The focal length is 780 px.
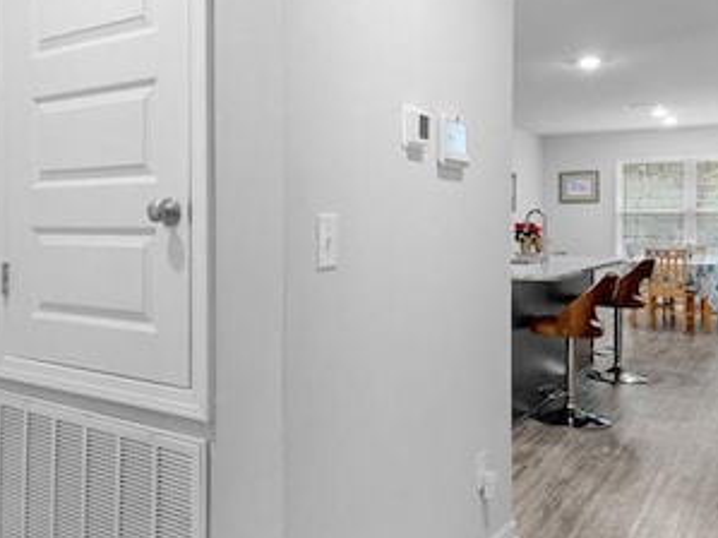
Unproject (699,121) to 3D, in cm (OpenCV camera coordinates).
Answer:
(415, -184, 1002)

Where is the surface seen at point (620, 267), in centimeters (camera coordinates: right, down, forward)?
(226, -3, 712)

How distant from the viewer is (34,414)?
6.82 feet

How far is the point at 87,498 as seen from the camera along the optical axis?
78.0 inches

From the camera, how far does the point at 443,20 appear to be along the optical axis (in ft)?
7.64

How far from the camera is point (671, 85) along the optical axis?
7364mm

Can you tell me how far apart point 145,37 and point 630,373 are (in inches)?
211

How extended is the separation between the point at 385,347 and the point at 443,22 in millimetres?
992

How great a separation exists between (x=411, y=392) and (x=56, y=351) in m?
0.98

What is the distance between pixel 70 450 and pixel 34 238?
0.58m

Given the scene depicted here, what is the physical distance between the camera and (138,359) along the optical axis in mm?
1863

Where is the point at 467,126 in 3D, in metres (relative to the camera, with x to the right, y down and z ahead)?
(0.34, -0.46, 2.53)

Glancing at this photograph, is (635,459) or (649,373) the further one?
(649,373)

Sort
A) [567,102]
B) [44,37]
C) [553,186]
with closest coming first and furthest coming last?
[44,37] < [567,102] < [553,186]

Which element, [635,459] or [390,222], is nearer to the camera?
[390,222]

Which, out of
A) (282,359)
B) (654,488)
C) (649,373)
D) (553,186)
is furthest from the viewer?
(553,186)

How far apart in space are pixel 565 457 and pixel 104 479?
9.21 ft

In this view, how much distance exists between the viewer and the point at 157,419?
1.86m

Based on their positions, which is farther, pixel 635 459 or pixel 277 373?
pixel 635 459

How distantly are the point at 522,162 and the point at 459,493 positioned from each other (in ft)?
28.1

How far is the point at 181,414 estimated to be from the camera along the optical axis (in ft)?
5.90

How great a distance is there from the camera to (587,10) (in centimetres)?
473

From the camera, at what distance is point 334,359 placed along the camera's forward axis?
6.04 ft
